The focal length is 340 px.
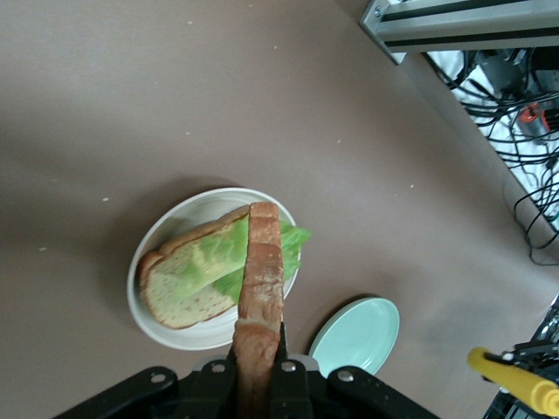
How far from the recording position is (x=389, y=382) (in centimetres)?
72.9

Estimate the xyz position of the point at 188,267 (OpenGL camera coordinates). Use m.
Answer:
(-0.087, -0.050, -0.311)

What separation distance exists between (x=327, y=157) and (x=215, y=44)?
187 mm

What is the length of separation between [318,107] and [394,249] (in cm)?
29.2

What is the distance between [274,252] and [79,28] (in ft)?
0.787

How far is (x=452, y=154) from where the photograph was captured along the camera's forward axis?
559 millimetres

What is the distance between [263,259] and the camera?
16.2 cm

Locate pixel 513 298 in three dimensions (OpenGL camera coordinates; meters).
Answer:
(0.655, -0.244, -0.952)

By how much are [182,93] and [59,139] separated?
109mm

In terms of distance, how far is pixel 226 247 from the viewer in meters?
0.338

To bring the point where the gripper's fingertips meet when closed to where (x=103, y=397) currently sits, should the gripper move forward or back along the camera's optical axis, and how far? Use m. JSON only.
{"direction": "back", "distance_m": 0.065}

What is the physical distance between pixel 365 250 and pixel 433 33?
0.307m

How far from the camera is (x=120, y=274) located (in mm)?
341

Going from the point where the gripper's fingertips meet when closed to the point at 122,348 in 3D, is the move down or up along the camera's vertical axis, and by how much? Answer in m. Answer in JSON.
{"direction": "down", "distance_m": 0.087}

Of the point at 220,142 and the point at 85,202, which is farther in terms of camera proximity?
the point at 220,142

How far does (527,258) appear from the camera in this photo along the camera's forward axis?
90.1 cm

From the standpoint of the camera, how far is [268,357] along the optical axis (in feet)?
0.400

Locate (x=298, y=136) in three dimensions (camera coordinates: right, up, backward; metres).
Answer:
(0.018, 0.089, -0.393)

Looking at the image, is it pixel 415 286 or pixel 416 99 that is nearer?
pixel 416 99

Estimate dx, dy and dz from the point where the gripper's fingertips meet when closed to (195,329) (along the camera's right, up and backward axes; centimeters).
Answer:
(-9.3, -7.5, -23.4)

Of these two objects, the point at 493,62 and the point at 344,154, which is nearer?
the point at 344,154

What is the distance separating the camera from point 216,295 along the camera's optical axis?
1.266ft

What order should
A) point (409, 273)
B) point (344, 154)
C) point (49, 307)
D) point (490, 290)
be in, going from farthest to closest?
point (490, 290) > point (409, 273) > point (344, 154) > point (49, 307)

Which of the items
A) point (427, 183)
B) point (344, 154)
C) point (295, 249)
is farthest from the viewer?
point (427, 183)

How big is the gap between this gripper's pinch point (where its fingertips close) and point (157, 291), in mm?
212

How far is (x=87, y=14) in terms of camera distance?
0.845 feet

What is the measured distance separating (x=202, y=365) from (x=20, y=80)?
260 millimetres
